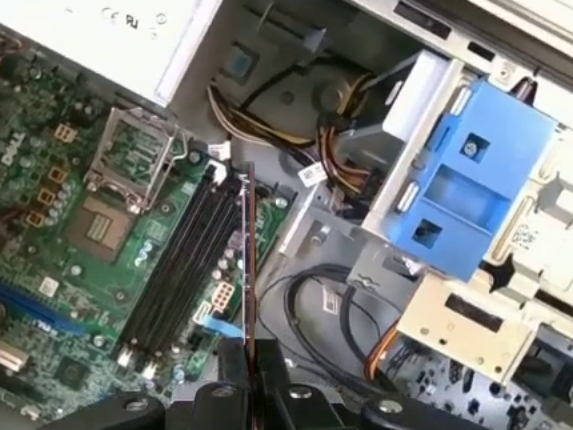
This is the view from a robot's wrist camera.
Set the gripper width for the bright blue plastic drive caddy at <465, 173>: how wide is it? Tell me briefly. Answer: Maybe 4.6 cm.
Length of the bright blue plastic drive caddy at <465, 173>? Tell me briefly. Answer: It's 8.1 cm long.
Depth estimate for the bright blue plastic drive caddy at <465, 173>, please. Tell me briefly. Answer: Looks like 23.0 cm.
